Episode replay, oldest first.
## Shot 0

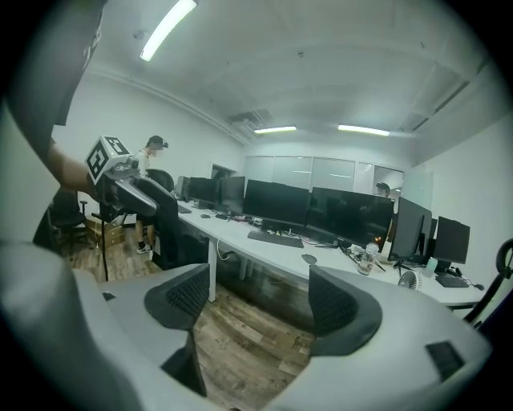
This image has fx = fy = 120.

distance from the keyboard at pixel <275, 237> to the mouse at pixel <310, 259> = 0.341 m
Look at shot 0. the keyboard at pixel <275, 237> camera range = 0.926 m
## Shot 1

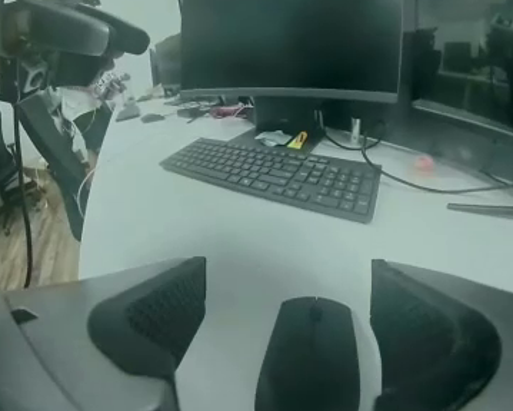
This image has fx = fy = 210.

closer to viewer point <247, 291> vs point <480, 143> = point <247, 291>
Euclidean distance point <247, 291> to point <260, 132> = 0.445 m
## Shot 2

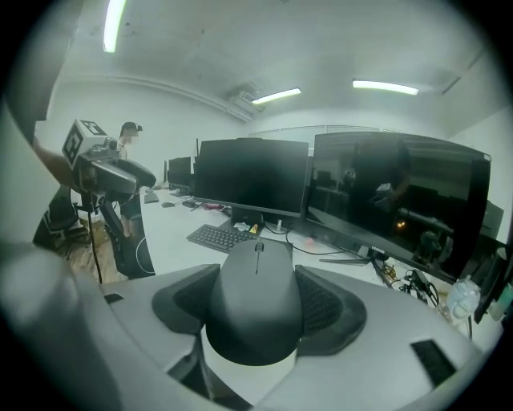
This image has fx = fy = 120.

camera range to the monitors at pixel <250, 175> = 0.531 m
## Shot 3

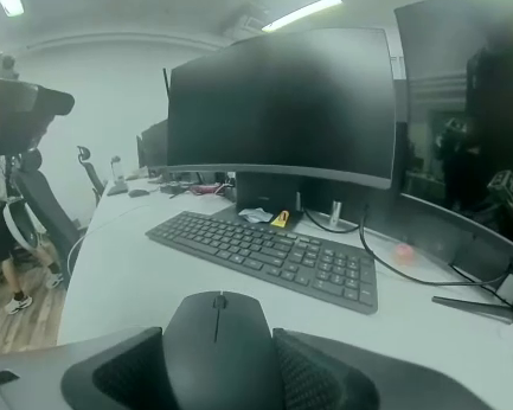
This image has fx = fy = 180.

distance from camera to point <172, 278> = 0.220 m
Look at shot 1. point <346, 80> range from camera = 0.314 m
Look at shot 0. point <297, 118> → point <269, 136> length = 1.118 m
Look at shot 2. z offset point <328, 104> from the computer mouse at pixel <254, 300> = 2.054 m
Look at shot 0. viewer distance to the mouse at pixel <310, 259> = 0.631 m
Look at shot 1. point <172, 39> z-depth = 1.047 m
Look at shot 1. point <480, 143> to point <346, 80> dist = 0.278 m
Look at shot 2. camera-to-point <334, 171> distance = 0.382 m
